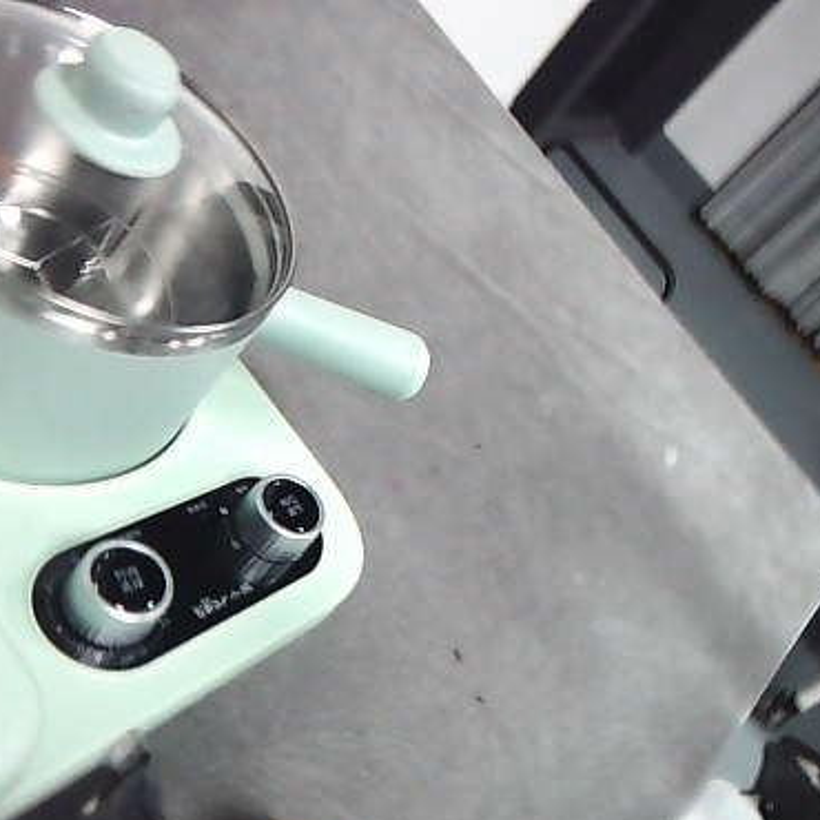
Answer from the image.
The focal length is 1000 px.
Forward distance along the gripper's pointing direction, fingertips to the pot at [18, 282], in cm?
20.0 cm
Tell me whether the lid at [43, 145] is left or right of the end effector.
left
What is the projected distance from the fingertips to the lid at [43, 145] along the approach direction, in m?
0.240 m
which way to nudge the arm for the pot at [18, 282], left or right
left
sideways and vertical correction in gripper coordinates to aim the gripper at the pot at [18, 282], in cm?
left 13.2 cm; up 3.6 cm
